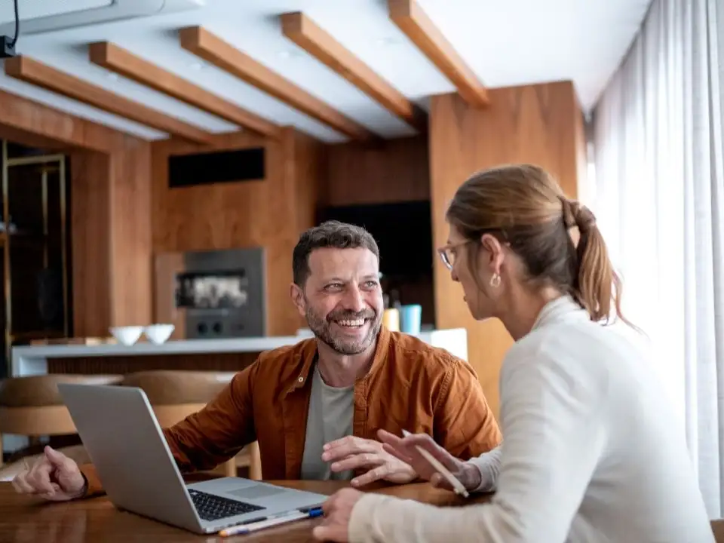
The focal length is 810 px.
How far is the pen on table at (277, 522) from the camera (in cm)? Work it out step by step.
Endpoints: (217, 534), (323, 510)
Physical span: about 16.7 cm
Span in the image = sqrt((323 - 217)^2 + (534 - 510)^2) = 109 px
Depth = focal length * physical span / span in the image = 810 * 16.7 / 109 = 124.1 cm
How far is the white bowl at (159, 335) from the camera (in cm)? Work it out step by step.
Endpoints: (144, 330), (174, 330)
Physical span: about 16.3 cm
Span in the image = 174 - 144 = 30 px
Depth = focal length * physical span / span in the image = 810 * 16.3 / 30 = 440.1 cm
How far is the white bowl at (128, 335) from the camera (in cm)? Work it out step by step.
Endpoints: (109, 331), (143, 330)
Physical span: about 18.2 cm
Span in the image = sqrt((143 - 109)^2 + (331 - 330)^2) = 34 px
Depth = focal length * physical span / span in the image = 810 * 18.2 / 34 = 433.6 cm
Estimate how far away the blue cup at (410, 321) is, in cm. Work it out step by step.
Endpoints: (411, 304), (411, 335)
Physical span: about 15.4 cm
Span in the image = 335 - 304 = 31 px
Depth = focal length * physical span / span in the image = 810 * 15.4 / 31 = 402.4 cm
